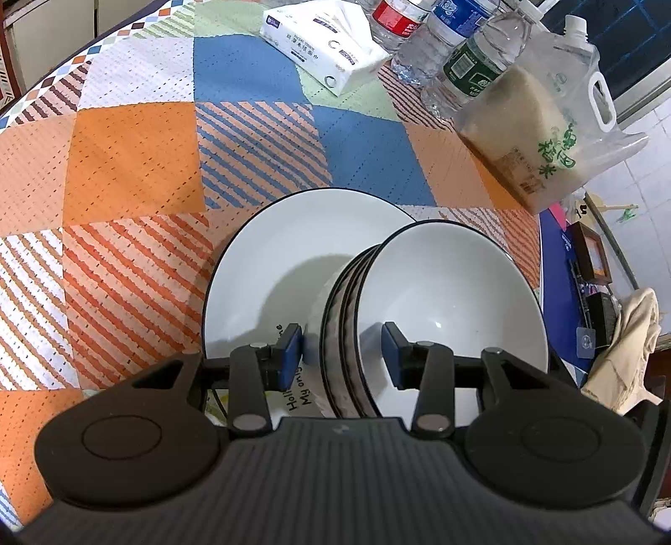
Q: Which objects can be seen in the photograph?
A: White dishes with dark rims, a tissue pack, plastic bottles, a translucent bag and a black gripper
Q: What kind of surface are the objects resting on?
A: They are resting on a table covered with a multicoloured patchwork-patterned cloth.
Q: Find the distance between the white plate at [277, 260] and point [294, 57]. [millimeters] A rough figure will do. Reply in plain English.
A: About 269 mm, straight-line.
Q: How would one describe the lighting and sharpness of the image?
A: Brightly lit and generally sharp
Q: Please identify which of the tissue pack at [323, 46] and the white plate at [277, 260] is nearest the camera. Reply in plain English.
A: The nearer one is the white plate.
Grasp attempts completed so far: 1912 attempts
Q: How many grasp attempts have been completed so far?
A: A total of 1912 attempts have been completed so far.
